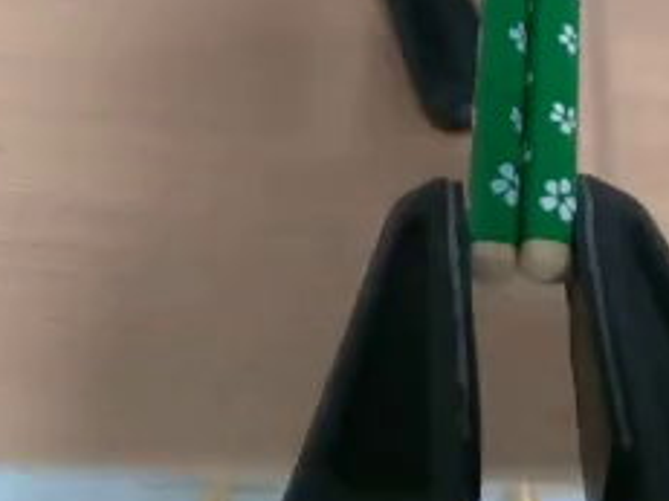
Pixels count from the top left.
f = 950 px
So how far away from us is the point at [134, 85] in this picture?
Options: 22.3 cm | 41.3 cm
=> 22.3 cm
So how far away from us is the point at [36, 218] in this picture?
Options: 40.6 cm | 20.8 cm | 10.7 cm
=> 20.8 cm
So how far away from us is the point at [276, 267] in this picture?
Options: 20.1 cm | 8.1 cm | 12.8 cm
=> 20.1 cm
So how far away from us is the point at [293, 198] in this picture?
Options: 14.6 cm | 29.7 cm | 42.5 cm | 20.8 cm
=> 20.8 cm
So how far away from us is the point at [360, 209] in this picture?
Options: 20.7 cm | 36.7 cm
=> 20.7 cm
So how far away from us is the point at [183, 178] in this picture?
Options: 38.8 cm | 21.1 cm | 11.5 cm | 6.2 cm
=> 21.1 cm
